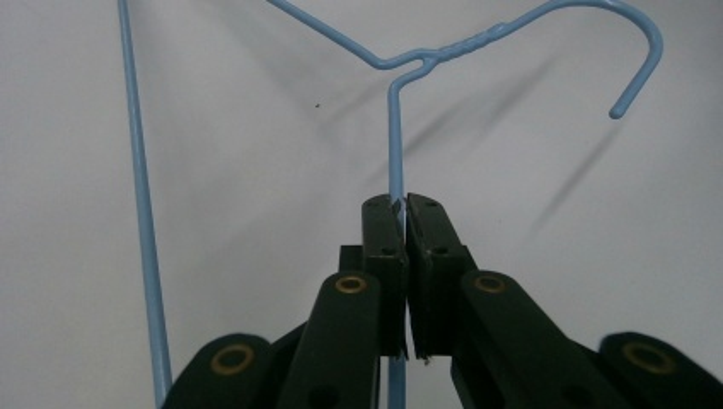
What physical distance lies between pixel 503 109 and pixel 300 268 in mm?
125

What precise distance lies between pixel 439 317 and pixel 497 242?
3.82 inches

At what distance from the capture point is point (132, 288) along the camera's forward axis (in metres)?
0.151

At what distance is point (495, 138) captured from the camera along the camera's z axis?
7.00 inches

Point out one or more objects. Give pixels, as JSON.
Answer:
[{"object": "thin wire", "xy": [393, 128]}]

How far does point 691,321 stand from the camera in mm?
149

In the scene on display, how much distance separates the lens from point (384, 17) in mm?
204

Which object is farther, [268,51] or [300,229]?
[268,51]

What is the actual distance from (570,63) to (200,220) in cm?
20.1

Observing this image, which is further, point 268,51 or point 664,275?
point 268,51

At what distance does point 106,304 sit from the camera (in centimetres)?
14.9

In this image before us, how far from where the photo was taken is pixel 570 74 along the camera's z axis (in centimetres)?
19.2

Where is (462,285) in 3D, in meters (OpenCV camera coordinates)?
(0.018, 0.015, 0.068)

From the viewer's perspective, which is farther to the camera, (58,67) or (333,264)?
(58,67)

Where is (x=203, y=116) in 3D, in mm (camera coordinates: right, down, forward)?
(-77, -43, 180)

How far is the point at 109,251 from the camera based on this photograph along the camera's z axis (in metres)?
0.156

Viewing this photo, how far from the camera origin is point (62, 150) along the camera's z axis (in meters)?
0.172

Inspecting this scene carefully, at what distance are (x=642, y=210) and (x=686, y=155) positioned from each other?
0.131 feet
